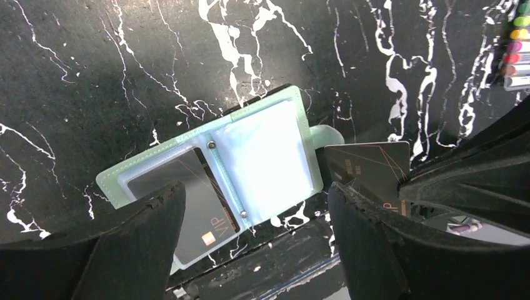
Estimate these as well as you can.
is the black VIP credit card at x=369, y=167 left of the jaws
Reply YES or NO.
NO

